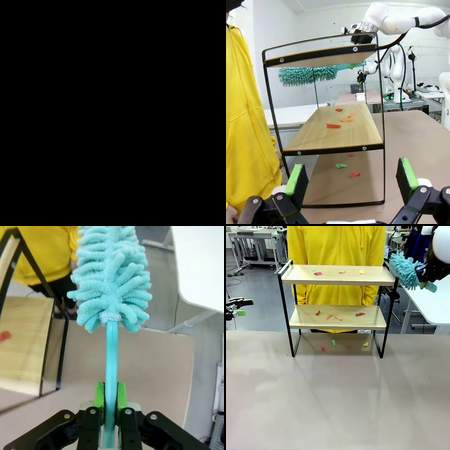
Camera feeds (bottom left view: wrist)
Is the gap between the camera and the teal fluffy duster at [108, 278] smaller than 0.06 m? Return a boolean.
false

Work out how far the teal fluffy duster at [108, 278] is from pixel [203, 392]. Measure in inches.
61.8 in

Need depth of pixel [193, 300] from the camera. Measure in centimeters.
53.7 cm

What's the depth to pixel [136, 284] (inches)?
5.1 in

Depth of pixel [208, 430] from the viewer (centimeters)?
126.9 cm

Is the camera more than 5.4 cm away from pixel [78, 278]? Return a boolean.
true

